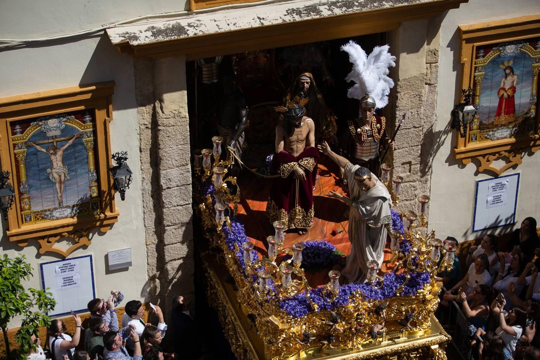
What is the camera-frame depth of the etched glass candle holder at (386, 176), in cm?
1287.5
